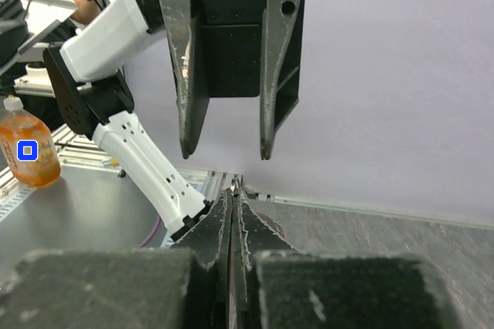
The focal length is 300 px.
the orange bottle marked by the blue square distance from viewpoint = 25.0 inches
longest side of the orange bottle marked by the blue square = 8.1 inches
